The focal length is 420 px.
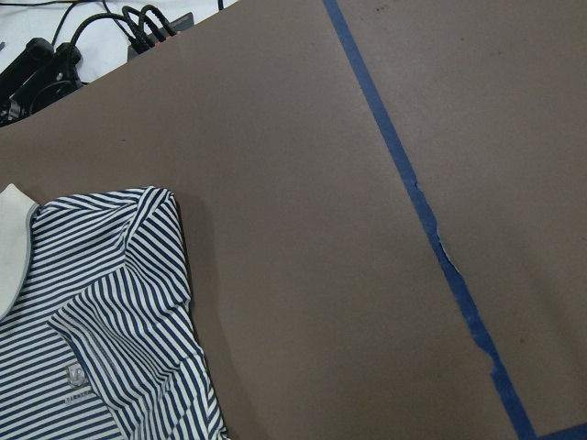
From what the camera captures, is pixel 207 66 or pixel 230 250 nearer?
pixel 230 250

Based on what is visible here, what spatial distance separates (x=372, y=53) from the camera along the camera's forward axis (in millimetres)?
336

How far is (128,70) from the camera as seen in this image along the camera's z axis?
405mm

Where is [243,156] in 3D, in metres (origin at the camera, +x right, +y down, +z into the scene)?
(-0.042, -0.051, 0.348)

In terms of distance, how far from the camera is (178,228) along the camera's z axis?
34.0 cm

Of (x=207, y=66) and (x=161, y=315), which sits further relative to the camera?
(x=207, y=66)

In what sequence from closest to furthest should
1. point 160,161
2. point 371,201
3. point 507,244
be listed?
point 507,244, point 371,201, point 160,161

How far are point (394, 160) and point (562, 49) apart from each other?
13.8cm

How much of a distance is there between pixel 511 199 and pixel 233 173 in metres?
0.207

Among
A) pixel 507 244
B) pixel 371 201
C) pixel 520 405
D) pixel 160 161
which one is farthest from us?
pixel 160 161

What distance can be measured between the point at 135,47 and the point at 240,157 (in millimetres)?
245

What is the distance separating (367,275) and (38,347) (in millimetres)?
285

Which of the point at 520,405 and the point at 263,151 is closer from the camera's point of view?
the point at 520,405

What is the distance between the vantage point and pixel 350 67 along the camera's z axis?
33.9cm

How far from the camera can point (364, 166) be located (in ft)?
1.039

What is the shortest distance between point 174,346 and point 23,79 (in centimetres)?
41.0

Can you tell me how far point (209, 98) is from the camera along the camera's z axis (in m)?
0.371

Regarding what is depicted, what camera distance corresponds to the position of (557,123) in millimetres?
285

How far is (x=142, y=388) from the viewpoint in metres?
0.323

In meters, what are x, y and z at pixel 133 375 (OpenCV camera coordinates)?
(-0.125, 0.121, 0.328)

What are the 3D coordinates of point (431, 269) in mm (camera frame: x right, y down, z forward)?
(92, 35, 286)

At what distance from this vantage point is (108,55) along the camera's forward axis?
0.558m

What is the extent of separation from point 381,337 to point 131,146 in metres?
0.271
